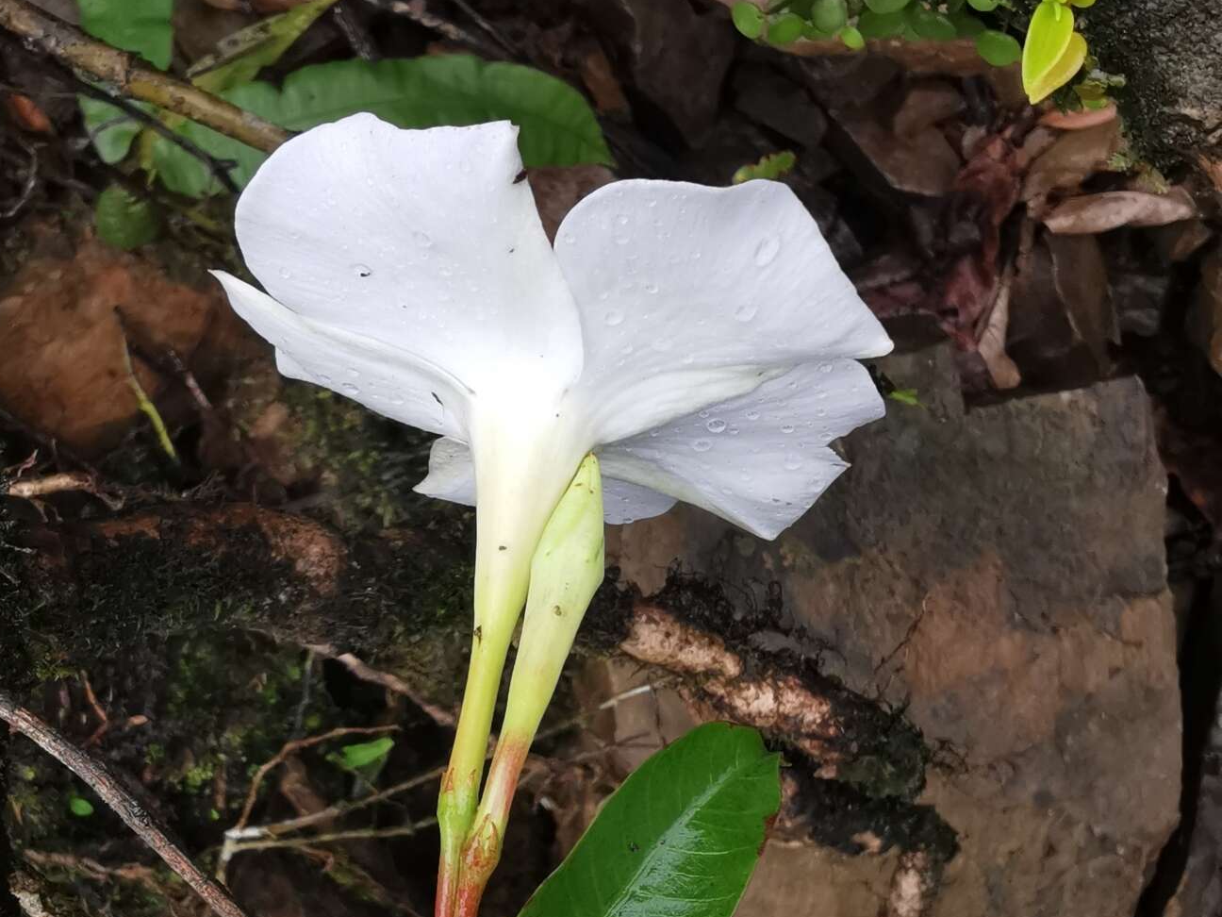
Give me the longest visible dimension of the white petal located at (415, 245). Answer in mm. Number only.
47
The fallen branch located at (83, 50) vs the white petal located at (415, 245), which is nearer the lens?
white petal
